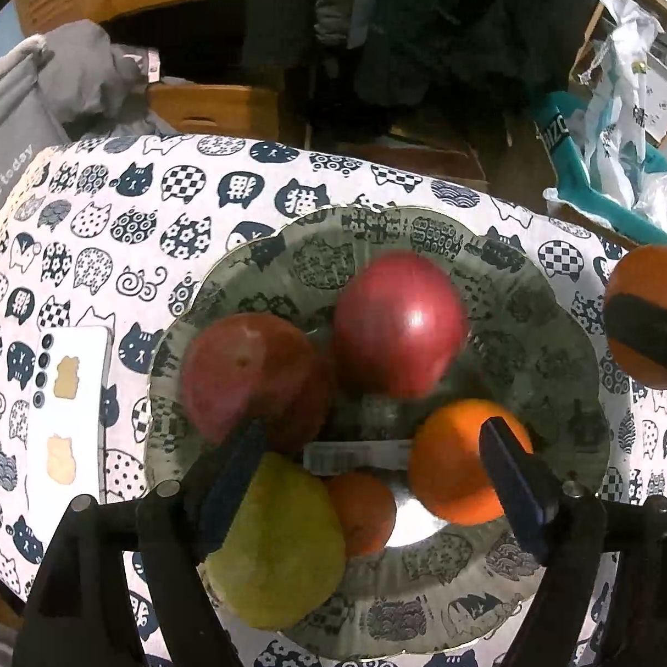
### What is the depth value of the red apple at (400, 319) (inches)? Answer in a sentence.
The red apple at (400, 319) appears at a camera distance of 5.7 inches.

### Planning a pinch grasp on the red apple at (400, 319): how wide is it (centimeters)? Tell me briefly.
Edge to edge, the red apple at (400, 319) spans 6.2 centimeters.

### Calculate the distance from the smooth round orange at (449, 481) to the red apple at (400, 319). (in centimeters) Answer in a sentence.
The 3D distance between the smooth round orange at (449, 481) and the red apple at (400, 319) comes to 7.8 centimeters.

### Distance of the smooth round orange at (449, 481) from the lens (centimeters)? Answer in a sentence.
The smooth round orange at (449, 481) sits 14.1 centimeters from the camera.

